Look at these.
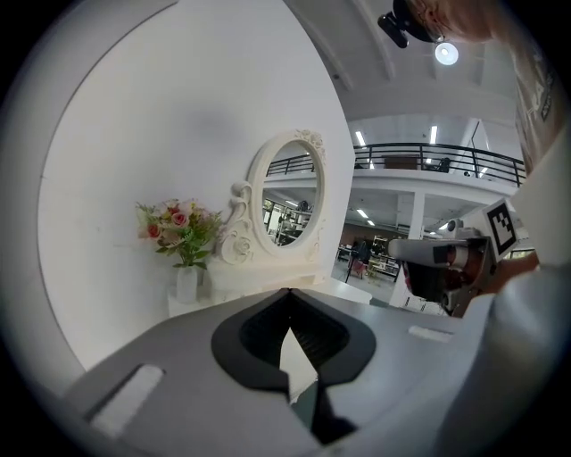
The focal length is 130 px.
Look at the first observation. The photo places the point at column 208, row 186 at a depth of 0.415 m.
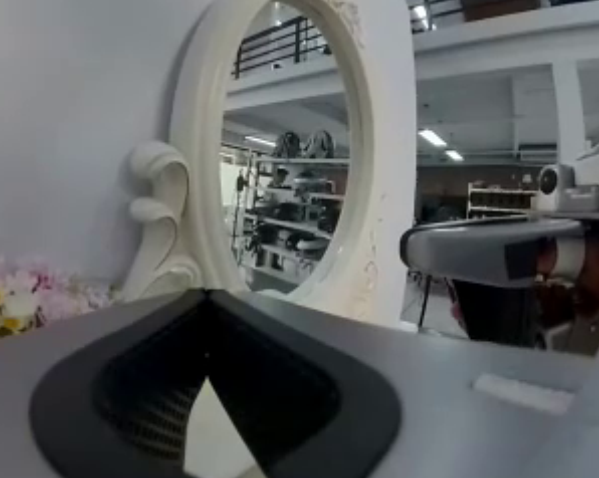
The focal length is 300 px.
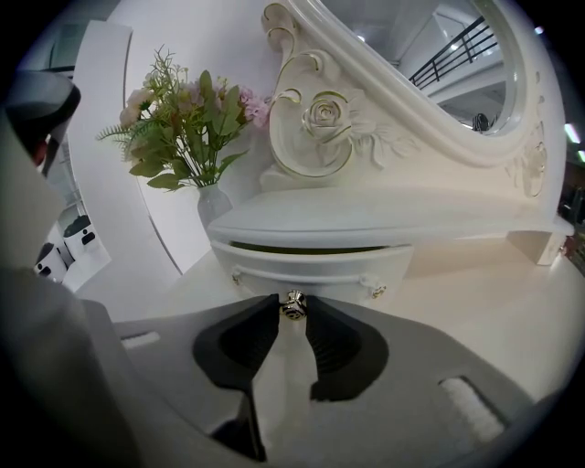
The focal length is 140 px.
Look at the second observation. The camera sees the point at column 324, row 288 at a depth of 0.648 m.
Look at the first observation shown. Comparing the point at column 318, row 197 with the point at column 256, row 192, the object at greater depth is the point at column 318, row 197.
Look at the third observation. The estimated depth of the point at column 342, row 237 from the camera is 0.083 m.
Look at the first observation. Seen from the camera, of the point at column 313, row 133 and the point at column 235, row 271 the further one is the point at column 313, row 133.
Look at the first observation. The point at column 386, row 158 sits 2.727 m from the camera.
